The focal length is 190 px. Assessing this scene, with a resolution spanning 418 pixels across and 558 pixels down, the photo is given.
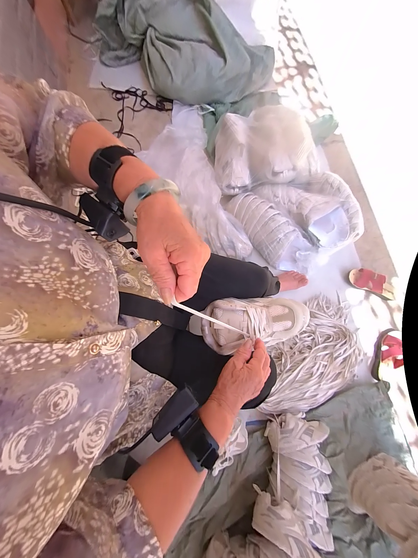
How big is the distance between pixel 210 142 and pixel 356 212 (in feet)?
2.363

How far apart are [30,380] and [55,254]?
0.326 ft

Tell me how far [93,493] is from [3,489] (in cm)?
13.9

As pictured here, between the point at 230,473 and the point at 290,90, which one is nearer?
the point at 230,473

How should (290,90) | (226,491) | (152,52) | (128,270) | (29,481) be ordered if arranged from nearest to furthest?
(29,481), (128,270), (226,491), (152,52), (290,90)

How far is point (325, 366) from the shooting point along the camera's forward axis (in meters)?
0.681

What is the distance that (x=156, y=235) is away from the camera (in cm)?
17.5

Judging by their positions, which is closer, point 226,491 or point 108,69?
point 226,491

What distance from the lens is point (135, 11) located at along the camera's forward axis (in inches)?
35.75

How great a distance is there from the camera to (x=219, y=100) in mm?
976

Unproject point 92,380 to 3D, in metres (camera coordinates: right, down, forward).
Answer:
(-0.107, 0.094, 0.173)

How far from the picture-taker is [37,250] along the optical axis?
0.152 metres

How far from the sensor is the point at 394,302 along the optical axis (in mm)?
856

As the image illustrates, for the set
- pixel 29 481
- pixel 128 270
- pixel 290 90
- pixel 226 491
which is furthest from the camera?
pixel 290 90

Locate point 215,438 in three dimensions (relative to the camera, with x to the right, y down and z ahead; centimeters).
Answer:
(0.8, 20.4, 24.1)

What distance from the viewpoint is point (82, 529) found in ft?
0.568

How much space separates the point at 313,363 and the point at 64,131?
0.861m

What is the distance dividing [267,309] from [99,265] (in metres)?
0.325

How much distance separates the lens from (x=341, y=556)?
61.4cm

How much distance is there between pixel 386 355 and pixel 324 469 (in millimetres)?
499

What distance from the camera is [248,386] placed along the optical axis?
288 mm

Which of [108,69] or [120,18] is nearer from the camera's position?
[120,18]

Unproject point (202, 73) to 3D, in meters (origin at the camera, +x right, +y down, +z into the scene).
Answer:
(-0.030, -0.991, 0.906)
